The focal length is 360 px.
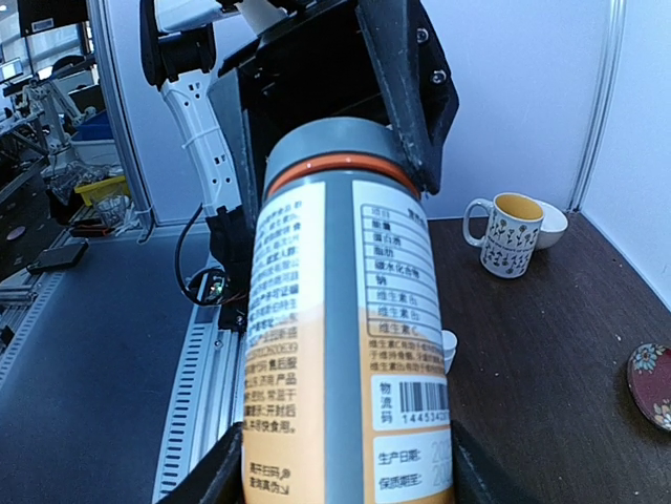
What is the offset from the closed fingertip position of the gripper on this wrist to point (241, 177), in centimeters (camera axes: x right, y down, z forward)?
(-3.7, -8.0, 3.2)

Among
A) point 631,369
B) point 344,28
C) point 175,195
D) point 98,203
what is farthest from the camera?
point 98,203

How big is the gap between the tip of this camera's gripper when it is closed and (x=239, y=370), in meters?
0.376

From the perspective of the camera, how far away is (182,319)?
49.6 centimetres

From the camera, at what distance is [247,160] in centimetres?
12.2

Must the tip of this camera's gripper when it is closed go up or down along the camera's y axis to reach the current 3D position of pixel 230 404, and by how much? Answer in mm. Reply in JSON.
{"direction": "down", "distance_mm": 132}

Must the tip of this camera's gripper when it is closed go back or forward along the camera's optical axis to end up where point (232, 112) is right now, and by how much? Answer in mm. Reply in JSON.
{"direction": "forward", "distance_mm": 34}

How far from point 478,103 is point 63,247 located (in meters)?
0.940

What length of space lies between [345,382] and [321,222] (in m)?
0.036

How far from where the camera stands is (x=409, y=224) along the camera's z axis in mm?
87

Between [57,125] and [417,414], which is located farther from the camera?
[57,125]

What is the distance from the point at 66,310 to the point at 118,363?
0.652 ft

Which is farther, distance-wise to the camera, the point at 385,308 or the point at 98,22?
the point at 98,22

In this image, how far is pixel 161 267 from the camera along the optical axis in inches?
23.54

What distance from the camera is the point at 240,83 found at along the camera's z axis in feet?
0.417

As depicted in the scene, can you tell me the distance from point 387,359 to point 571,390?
45.8cm

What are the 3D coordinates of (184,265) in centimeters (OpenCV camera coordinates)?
(-28.4, 2.9, 60.4)

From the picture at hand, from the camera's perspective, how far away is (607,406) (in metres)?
0.345

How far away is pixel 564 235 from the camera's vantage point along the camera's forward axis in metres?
0.652

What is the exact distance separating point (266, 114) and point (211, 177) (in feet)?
1.047

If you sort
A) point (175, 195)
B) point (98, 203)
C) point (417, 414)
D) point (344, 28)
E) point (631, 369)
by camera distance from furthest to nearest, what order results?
point (98, 203)
point (175, 195)
point (631, 369)
point (344, 28)
point (417, 414)

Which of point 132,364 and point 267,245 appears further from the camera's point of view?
point 132,364

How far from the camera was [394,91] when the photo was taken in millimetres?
100

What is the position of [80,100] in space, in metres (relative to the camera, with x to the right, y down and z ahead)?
(-0.873, -0.498, 0.899)

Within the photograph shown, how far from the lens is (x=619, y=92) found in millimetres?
561

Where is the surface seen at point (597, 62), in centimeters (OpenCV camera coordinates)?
(56.8, -41.3, 57.1)
